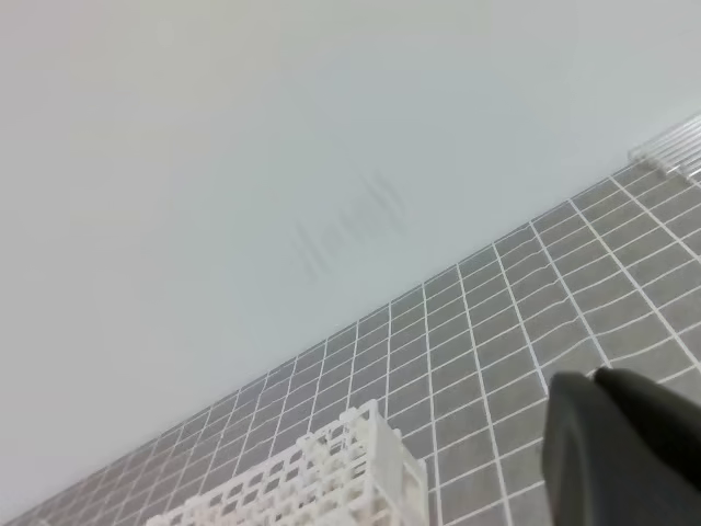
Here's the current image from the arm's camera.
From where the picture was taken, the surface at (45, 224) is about 81 centimetres away.
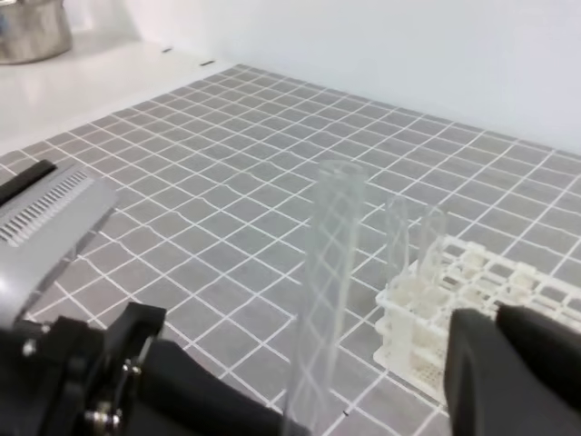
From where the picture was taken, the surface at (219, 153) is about 75 centimetres away.
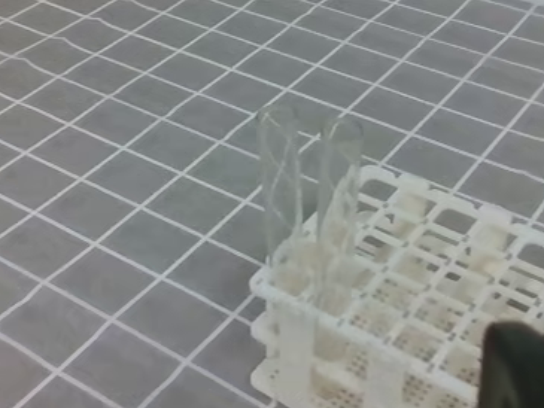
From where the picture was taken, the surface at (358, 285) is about 38 centimetres away.
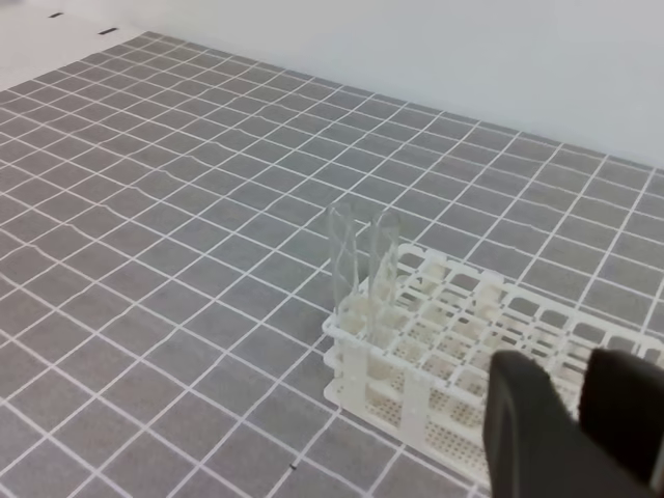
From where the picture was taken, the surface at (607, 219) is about 58 centimetres away.
